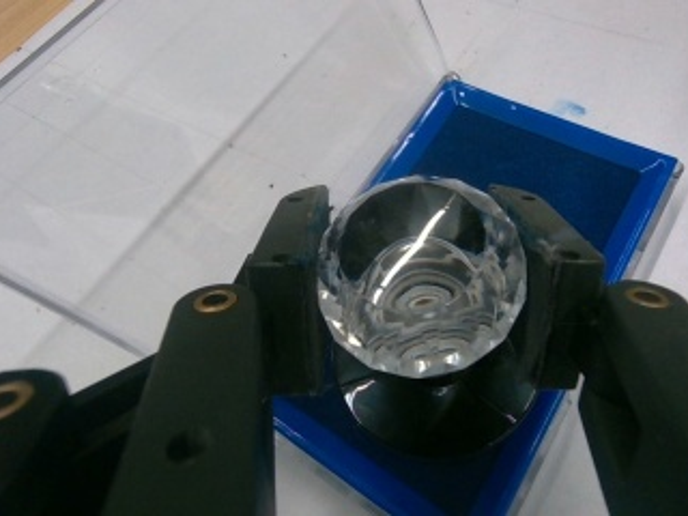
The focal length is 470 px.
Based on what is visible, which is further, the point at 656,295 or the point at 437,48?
the point at 437,48

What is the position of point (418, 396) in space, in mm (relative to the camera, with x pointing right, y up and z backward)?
(16, -29, -98)

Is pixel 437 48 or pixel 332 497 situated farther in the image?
pixel 437 48

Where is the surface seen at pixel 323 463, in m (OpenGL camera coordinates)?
(-0.005, -0.054, -0.123)

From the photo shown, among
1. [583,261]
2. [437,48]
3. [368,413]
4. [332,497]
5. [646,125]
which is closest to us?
[583,261]

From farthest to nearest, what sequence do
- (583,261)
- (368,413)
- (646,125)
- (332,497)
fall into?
1. (646,125)
2. (332,497)
3. (368,413)
4. (583,261)

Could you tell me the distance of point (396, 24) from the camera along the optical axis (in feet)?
0.700

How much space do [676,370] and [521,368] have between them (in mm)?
36

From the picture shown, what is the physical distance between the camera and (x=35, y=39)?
26.5cm

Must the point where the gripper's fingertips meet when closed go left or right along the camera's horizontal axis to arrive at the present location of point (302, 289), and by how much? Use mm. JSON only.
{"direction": "left", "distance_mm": 21}

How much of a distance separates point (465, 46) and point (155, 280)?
15.9cm

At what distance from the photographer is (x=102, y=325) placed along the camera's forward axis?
0.571 ft

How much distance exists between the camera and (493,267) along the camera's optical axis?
8.4 cm

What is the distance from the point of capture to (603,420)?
2.83 inches

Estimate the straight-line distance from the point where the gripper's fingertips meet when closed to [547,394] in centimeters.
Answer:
5.6

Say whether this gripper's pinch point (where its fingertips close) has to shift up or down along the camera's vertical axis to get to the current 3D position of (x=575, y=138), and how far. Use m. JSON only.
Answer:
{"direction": "up", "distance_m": 0.035}

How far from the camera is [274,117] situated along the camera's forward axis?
0.203 meters

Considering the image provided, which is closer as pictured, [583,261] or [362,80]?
[583,261]

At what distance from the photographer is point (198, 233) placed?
18.4cm

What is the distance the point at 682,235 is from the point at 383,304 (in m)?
0.120

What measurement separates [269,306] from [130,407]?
0.085ft

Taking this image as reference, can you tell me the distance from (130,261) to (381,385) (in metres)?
0.125

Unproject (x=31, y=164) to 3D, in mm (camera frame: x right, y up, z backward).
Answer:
(-139, 42, -221)

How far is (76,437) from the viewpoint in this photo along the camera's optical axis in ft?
0.221

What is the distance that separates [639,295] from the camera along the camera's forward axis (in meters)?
0.074

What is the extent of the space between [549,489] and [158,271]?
0.148 m

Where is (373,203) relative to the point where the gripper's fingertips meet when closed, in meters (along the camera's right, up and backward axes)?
(-0.009, 0.006, 0.019)
